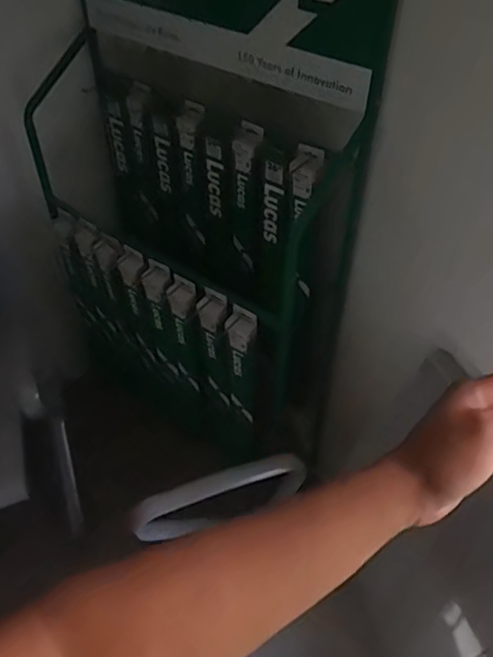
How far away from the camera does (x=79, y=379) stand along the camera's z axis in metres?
1.485

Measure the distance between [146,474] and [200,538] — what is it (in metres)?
1.040

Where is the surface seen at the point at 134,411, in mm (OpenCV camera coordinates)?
(-275, 204, 1394)

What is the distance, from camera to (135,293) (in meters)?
1.186

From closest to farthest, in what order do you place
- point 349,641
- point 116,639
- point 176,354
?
point 116,639
point 349,641
point 176,354

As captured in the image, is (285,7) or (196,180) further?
(196,180)

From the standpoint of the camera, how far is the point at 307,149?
96.8 centimetres

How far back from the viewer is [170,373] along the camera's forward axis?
1328 millimetres

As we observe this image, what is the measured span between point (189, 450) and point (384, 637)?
587 millimetres

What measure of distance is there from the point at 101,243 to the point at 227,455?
1.827ft

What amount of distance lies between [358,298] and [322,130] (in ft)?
1.211

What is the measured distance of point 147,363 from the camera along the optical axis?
4.417 feet

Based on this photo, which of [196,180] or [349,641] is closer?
[349,641]

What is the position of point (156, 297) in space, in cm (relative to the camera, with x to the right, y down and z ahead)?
(-18.7, -6.6, 116.5)

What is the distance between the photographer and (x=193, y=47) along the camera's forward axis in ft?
3.295

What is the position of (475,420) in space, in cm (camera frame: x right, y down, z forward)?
(15.0, 6.0, 37.0)

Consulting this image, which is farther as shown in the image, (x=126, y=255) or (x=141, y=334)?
(x=141, y=334)

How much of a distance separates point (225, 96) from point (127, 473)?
88.9 centimetres

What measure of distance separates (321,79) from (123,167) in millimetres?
569

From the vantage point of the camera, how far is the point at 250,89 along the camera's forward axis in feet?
3.201

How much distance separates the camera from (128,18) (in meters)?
1.071

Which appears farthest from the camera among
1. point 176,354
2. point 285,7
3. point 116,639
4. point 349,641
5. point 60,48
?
point 176,354

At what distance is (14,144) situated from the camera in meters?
1.216
